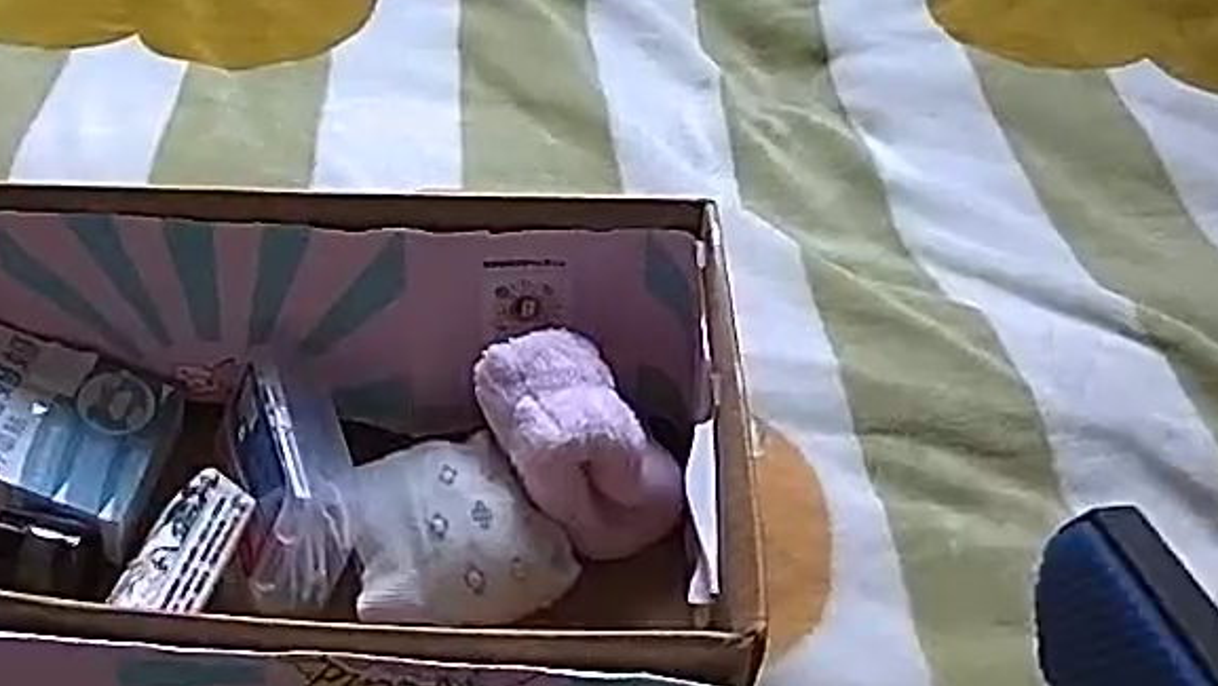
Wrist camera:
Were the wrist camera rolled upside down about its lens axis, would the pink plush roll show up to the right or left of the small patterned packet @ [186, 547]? left
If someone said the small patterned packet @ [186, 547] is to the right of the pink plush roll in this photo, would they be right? no
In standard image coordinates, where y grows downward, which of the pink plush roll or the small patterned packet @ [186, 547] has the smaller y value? the pink plush roll
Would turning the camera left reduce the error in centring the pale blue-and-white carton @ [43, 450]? yes
